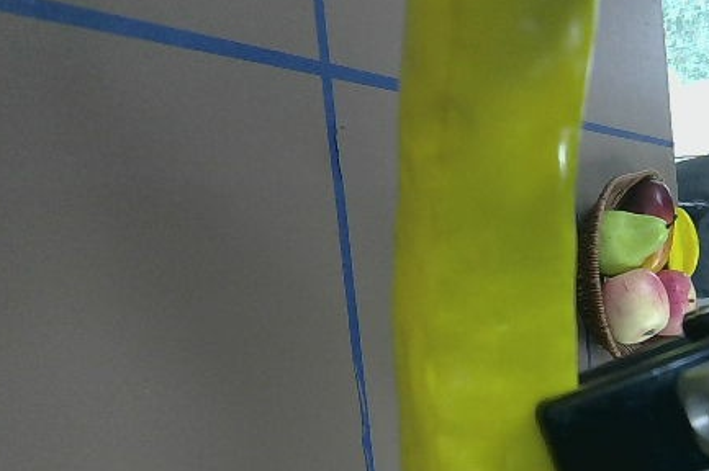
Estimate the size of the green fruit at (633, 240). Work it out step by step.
True span ~ 5.9 cm
Opposite edges: (633, 213), (633, 267)
Span in the image = 267 - 213 = 54 px
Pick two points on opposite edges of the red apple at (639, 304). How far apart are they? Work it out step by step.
True span ~ 6.9 cm
Opposite edges: (608, 315), (667, 295)
Span in the image = sqrt((667 - 608)**2 + (315 - 295)**2) = 62 px
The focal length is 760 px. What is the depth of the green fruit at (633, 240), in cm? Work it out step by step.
Distance = focal length * true span / span in the image = 760 * 5.9 / 54 = 83.0 cm
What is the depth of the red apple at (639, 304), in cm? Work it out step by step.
Distance = focal length * true span / span in the image = 760 * 6.9 / 62 = 84.6 cm
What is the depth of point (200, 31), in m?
0.434
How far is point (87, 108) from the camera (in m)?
0.373
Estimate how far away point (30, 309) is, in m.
0.345
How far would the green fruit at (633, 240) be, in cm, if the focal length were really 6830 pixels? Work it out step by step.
Distance = focal length * true span / span in the image = 6830 * 5.9 / 54 = 746.2 cm
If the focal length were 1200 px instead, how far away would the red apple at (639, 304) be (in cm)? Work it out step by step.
Distance = focal length * true span / span in the image = 1200 * 6.9 / 62 = 133.5 cm
